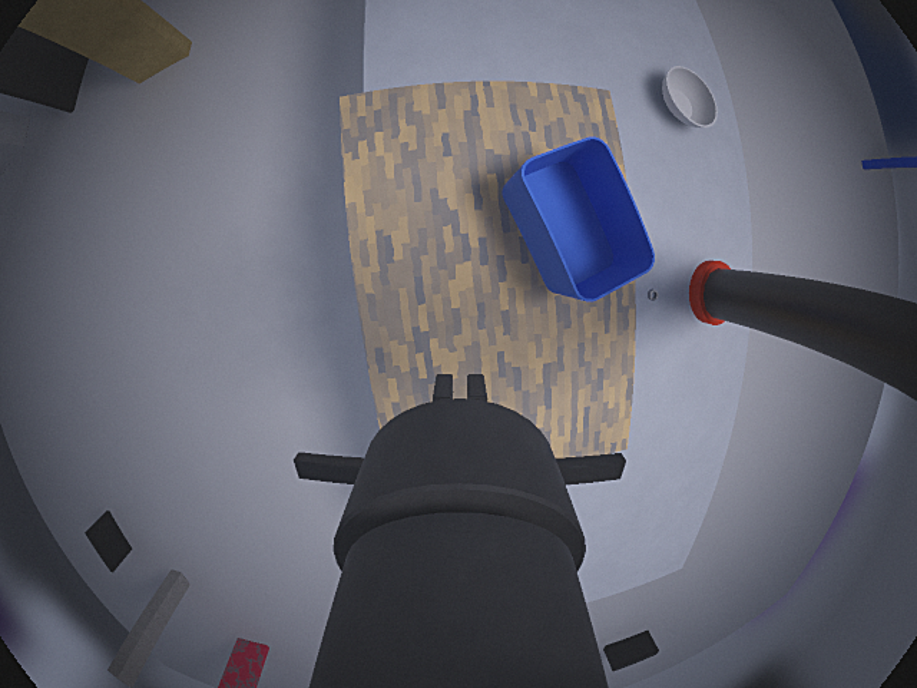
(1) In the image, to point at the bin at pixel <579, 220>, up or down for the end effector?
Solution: up
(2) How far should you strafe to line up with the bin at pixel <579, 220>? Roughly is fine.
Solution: right: 135 millimetres
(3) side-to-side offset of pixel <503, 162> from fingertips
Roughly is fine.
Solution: right: 47 millimetres
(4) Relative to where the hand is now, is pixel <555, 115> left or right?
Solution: right
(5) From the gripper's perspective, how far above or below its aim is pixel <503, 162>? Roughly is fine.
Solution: up: 158 millimetres
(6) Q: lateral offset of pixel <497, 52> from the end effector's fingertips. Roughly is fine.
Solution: right: 45 millimetres
